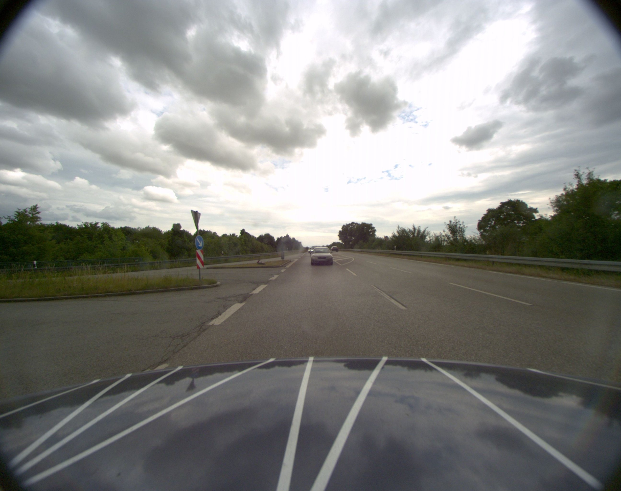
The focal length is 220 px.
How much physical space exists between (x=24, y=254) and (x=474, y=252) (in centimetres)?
4089

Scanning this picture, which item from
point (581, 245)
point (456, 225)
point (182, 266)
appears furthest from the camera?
point (182, 266)

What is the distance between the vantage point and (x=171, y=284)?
8590mm

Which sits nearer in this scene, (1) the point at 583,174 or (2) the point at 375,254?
(1) the point at 583,174

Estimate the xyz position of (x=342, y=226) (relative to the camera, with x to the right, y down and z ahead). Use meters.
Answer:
(10.58, -7.24, 75.74)

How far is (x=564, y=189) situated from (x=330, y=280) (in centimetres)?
1120

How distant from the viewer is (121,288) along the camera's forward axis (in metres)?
7.84

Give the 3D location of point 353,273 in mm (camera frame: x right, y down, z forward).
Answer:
(2453, 1465, 12696)

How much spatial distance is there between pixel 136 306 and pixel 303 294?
16.6 ft

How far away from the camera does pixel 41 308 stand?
6.47m

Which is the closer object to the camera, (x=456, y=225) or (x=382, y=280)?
(x=382, y=280)

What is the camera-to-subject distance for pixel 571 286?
7489 millimetres

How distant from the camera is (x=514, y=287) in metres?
7.57

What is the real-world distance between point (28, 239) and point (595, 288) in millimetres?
41357

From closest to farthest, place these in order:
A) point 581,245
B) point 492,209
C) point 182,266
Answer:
1. point 581,245
2. point 182,266
3. point 492,209

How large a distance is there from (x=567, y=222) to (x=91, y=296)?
1960cm

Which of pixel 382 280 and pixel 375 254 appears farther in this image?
pixel 375 254

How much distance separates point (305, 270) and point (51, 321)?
11044 millimetres

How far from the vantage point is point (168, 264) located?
21.4m

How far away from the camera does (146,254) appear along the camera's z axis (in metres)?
23.4

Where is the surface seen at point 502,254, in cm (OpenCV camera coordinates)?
(1207, 40, 1377)

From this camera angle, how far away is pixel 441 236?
2171cm

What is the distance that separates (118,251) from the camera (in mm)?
21101
